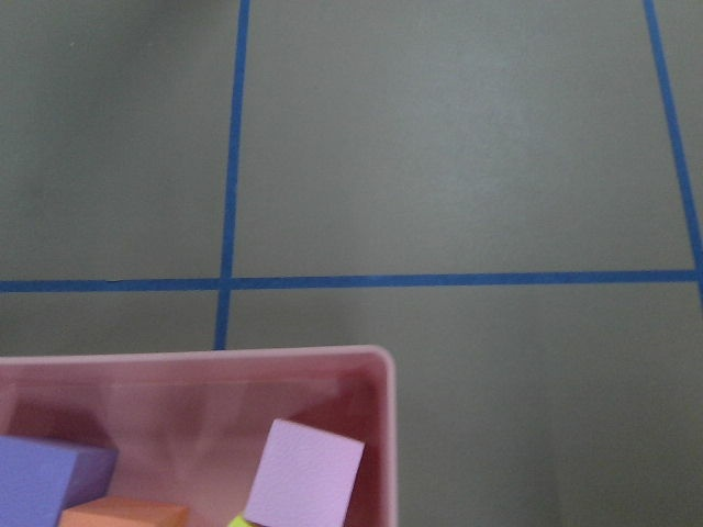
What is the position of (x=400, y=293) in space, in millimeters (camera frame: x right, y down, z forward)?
(39, 26, 411)

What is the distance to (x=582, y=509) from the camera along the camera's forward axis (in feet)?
1.178

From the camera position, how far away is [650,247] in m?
0.414

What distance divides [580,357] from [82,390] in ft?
1.268

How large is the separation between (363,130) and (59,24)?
0.333m

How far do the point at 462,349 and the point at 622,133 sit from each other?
24.3 centimetres

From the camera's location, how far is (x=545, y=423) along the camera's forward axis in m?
0.377

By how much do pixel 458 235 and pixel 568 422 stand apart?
166 mm

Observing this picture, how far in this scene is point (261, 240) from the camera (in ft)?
1.412

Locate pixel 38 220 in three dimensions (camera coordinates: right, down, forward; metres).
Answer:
(-0.275, -0.037, 0.445)

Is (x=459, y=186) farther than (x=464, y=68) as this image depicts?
No

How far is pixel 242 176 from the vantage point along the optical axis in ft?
1.476

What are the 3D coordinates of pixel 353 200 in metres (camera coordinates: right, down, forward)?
(0.001, -0.053, 0.438)

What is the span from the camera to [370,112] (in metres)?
0.465

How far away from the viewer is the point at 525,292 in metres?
0.408

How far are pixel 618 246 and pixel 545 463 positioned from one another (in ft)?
0.605

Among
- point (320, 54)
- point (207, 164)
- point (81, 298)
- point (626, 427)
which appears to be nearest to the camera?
point (626, 427)

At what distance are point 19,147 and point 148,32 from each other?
0.166 m

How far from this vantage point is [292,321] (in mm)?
408

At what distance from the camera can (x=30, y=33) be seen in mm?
509

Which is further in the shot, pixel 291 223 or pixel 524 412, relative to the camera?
pixel 291 223

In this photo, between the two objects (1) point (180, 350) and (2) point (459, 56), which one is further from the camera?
(2) point (459, 56)

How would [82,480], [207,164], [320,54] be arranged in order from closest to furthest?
[82,480]
[207,164]
[320,54]
